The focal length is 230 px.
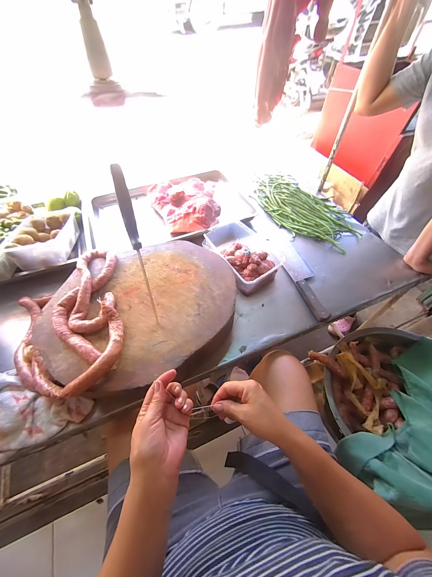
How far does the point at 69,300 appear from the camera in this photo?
534 mm

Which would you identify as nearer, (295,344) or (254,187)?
(254,187)

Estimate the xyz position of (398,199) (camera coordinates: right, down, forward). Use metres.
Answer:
(0.650, -0.317, 0.814)

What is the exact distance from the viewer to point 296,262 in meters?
0.743

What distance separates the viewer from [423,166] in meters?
0.692

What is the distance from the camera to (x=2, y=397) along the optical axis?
476mm

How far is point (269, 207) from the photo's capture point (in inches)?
35.92

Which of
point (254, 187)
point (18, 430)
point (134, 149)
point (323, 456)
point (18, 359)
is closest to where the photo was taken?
point (323, 456)

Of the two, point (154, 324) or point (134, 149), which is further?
point (134, 149)

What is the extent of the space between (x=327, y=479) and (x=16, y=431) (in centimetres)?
56.8

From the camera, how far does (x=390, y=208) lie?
2.818 ft

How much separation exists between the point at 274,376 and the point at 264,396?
0.744ft

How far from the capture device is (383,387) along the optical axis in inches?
26.98

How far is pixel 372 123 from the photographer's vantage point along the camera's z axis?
1.438m

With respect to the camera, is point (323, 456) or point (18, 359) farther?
point (18, 359)

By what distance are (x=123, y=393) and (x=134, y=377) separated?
5.00 inches

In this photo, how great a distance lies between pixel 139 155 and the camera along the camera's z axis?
130.7 cm

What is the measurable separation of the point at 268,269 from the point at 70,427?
1.964 ft

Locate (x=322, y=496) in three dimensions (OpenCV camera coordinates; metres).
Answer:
(0.156, 0.304, 0.335)

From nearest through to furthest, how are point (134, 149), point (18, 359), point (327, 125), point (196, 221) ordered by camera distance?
point (18, 359) → point (196, 221) → point (134, 149) → point (327, 125)

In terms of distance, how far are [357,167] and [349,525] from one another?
196.7 cm

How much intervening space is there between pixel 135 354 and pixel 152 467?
0.740 feet

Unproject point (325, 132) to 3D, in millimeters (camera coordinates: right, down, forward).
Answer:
(733, -1047, 1535)
